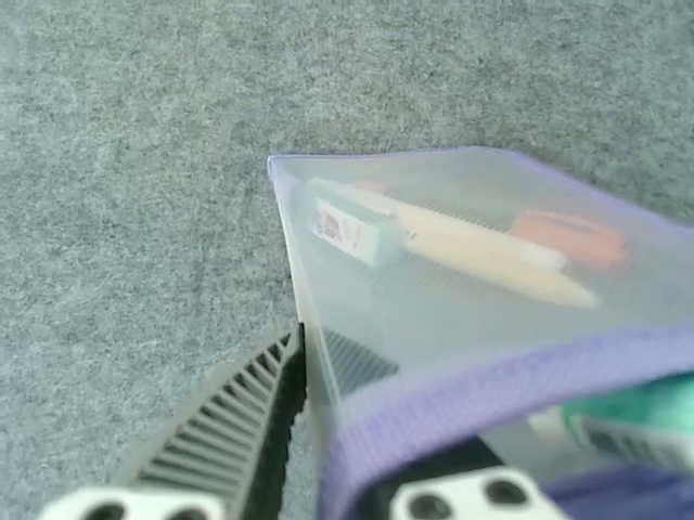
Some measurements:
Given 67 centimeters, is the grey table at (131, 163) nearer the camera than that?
yes

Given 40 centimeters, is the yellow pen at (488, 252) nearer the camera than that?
yes

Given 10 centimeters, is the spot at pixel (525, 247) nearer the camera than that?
no

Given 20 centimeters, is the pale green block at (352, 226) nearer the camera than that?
no

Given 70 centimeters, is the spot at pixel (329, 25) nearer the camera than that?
yes

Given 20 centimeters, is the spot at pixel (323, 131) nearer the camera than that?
no

